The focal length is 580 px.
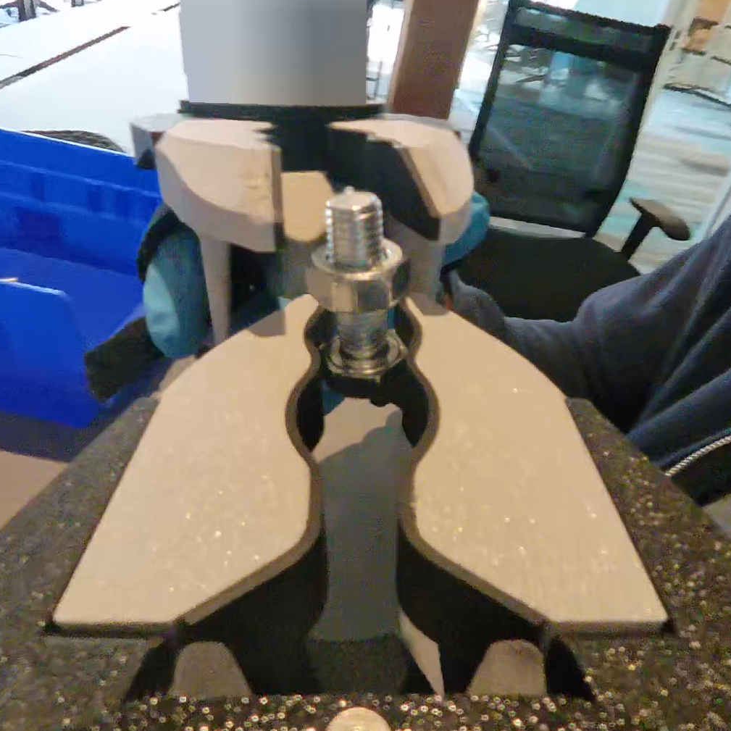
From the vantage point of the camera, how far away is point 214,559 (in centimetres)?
6.9

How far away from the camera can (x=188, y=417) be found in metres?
0.089

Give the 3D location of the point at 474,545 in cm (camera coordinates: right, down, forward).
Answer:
(1.3, 2.1, 7.1)

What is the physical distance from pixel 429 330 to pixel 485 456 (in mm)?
34

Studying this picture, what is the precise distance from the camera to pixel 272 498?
77mm

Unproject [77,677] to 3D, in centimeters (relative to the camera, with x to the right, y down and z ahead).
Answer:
(-2.8, 3.1, 5.8)

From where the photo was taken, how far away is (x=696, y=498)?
0.278m

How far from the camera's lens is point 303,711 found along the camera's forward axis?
0.052 metres

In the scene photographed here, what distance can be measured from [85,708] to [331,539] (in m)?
0.278

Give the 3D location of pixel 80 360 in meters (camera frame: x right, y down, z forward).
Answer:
(-0.155, -0.004, 0.316)

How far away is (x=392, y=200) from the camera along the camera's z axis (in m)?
0.137

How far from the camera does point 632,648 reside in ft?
0.200

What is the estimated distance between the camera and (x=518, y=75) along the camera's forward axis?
150.7cm

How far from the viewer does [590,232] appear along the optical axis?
172.7 cm
